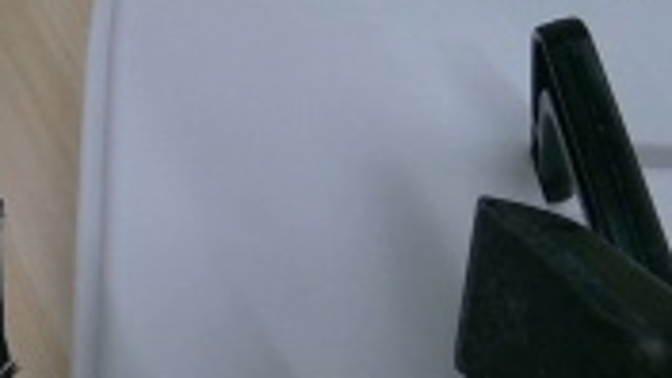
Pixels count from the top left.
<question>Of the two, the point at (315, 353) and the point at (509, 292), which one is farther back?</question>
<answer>The point at (315, 353).</answer>
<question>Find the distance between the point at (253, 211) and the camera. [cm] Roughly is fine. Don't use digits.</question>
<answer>Fifteen centimetres.</answer>
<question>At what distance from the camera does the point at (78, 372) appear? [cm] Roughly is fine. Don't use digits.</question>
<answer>Fourteen centimetres.</answer>
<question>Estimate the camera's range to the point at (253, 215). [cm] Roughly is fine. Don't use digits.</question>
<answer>Fifteen centimetres.</answer>
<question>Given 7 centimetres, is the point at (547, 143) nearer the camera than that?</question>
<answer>Nope.</answer>
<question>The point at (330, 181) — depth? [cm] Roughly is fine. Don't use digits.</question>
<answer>Sixteen centimetres.</answer>
